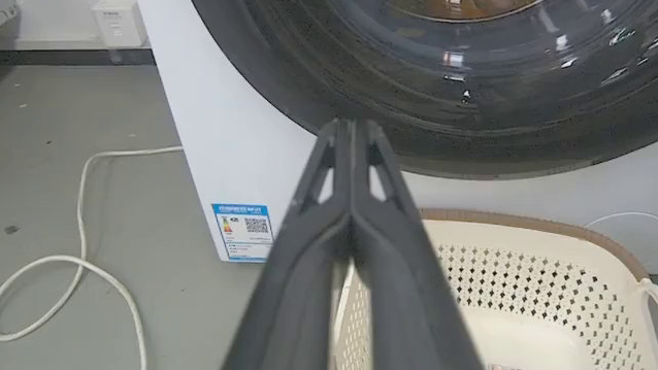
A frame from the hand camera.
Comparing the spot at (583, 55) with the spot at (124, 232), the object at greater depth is the spot at (124, 232).
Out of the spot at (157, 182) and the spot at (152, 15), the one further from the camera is the spot at (157, 182).
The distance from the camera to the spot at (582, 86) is 41.9 centimeters.
